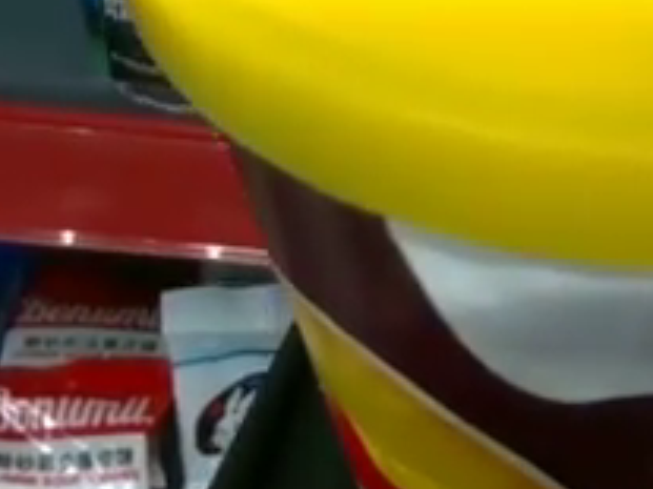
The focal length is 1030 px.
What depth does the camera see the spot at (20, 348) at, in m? It's about 0.743 meters away.
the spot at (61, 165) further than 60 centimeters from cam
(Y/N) N
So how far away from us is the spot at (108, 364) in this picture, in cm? I'd estimate 71.2 centimeters.
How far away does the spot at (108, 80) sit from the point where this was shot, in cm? Approximately 31.6 centimeters.
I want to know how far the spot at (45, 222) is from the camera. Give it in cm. The depth is 31.9 centimeters.
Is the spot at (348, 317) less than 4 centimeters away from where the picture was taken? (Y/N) N
